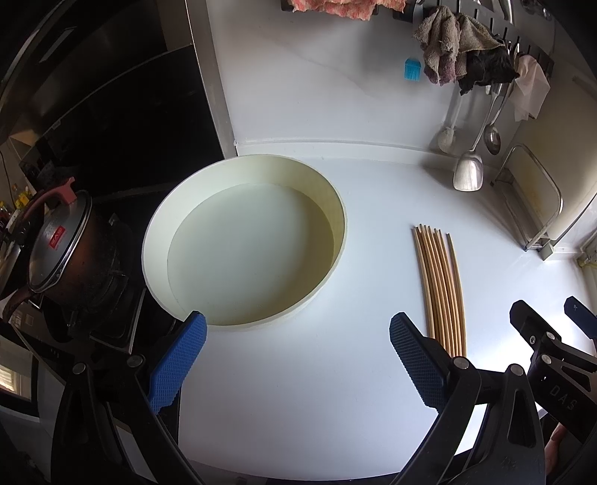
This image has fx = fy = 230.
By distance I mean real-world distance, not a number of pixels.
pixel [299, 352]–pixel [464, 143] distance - 56.4 centimetres.
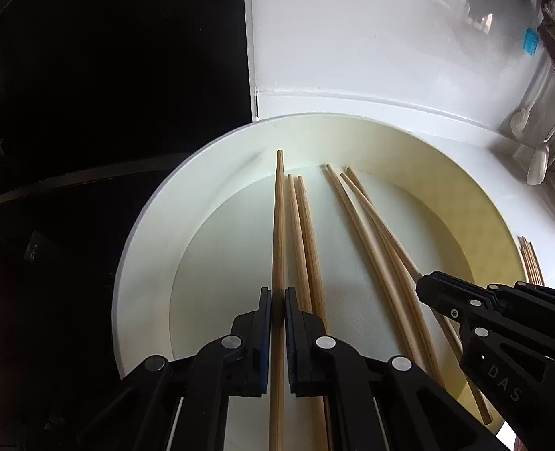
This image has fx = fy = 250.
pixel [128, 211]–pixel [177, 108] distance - 12.1 centimetres.
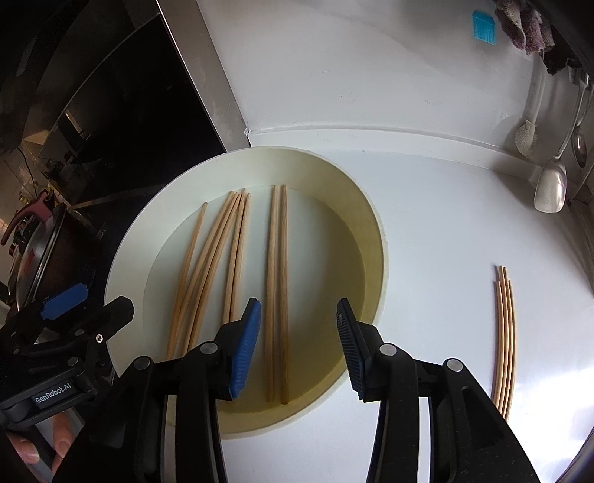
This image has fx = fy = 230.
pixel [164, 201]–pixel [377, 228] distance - 25.7 centimetres.
